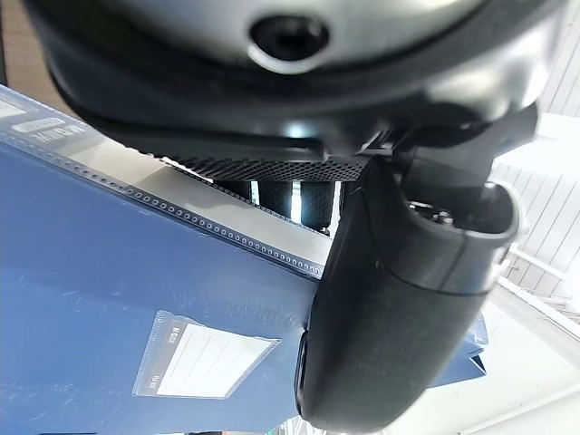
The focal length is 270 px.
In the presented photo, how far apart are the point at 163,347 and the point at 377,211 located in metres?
0.128

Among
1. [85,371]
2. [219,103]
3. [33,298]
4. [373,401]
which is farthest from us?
[85,371]

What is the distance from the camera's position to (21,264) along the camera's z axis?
95 mm

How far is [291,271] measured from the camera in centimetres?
9.4

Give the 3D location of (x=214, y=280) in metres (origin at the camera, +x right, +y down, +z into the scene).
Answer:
(-0.032, 0.019, 0.100)

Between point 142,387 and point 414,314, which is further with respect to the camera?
point 142,387

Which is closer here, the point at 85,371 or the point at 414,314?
the point at 414,314

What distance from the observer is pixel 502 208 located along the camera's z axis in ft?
0.199

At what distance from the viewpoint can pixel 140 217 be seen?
86 mm

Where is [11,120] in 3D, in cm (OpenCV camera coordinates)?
(-9.1, -3.4, 8.4)

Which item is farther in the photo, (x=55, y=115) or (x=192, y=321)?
(x=192, y=321)

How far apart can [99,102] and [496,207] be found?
0.276 feet

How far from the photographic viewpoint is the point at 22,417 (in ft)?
0.485

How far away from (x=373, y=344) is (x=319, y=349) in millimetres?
24

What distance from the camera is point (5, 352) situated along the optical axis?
119 millimetres

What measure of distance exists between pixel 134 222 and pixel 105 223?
11 mm

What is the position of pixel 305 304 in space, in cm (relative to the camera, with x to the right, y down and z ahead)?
(0.1, 2.9, 10.7)

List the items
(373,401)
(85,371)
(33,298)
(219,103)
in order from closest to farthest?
(219,103), (373,401), (33,298), (85,371)

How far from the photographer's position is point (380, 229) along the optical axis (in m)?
0.060

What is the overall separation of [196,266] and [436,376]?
81mm

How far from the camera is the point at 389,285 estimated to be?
0.061 m

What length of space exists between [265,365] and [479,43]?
16.9cm

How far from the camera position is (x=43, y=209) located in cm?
8.5
